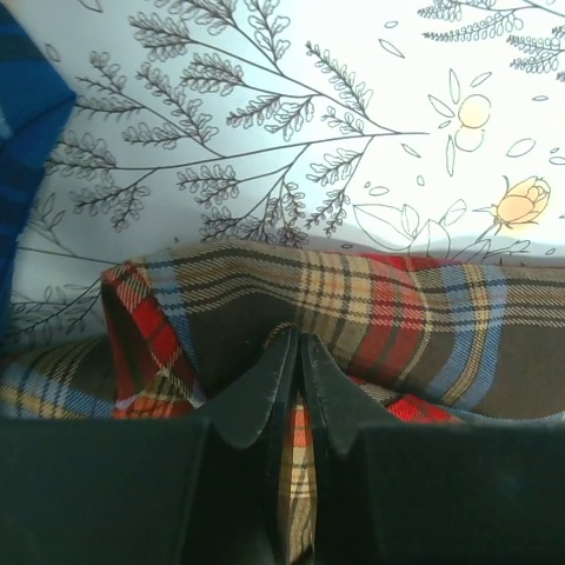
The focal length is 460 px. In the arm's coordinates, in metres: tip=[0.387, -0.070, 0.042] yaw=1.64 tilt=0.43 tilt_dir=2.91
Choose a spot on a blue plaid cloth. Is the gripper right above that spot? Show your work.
Blue plaid cloth: at (4, 105)
Spot straight below the gripper: (298, 342)
Offset right in the picture ≈ -0.074 m
Offset up in the picture ≈ 0.072 m
Picture right, in the arm's axes = (cos(yaw), sin(yaw)) = (cos(1.64), sin(1.64)) = (-0.069, 0.998)
Picture up, in the arm's axes = (-sin(yaw), cos(yaw)) = (-0.998, -0.069)
Move = offset right × picture right + offset up × picture up = -0.074 × (-0.069, 0.998) + 0.072 × (-0.998, -0.069) = (-0.067, -0.079) m
Target = tip + move = (0.387, -0.070) + (-0.067, -0.079) = (0.320, -0.149) m
Length of the move = √((-0.067)² + (-0.079)²) = 0.104 m
Lined up (within 0.02 m)? 0.104 ≥ 0.02, so no
